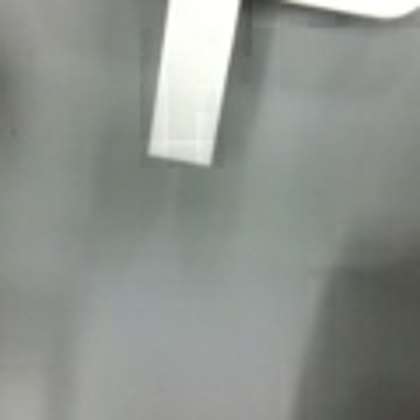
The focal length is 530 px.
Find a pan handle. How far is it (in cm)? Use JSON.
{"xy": [194, 78], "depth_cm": 15.1}
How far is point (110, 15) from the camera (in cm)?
21.7
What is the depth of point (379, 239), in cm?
24.9
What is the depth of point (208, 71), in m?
0.15
